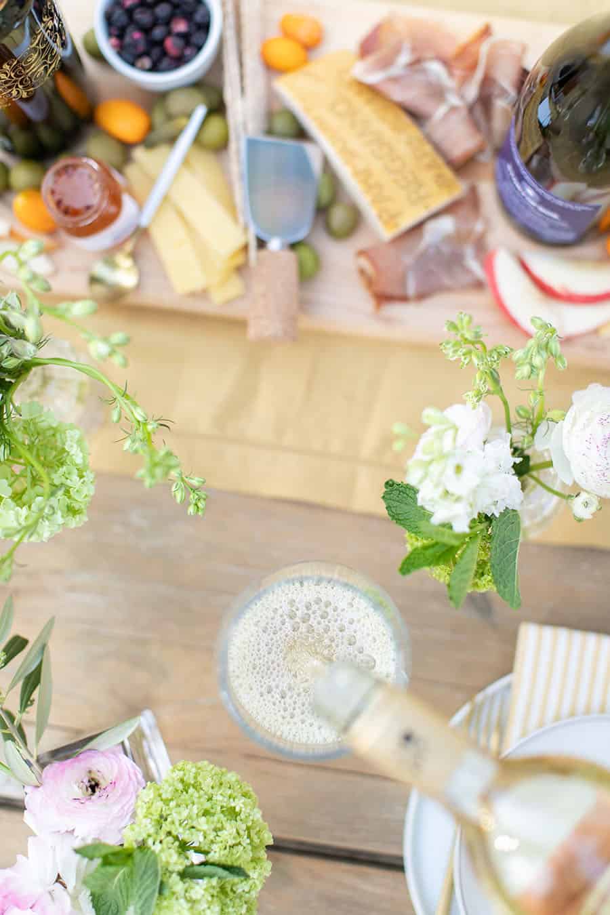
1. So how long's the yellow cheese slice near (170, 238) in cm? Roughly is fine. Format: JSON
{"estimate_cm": 9}
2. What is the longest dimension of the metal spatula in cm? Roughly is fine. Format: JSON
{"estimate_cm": 12}
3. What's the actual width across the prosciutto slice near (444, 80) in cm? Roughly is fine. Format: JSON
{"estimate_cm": 7}
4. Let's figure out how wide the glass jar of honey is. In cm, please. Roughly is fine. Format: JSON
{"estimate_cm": 5}
